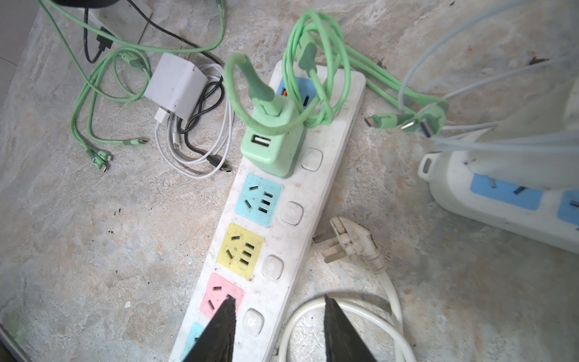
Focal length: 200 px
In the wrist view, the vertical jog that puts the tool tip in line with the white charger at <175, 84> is 0.088 metres up.
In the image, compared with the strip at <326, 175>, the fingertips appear lower.
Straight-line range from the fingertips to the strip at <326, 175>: 0.096 metres.
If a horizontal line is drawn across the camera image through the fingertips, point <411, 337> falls below it.
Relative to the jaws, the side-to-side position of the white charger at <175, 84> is 0.103 metres to the left.
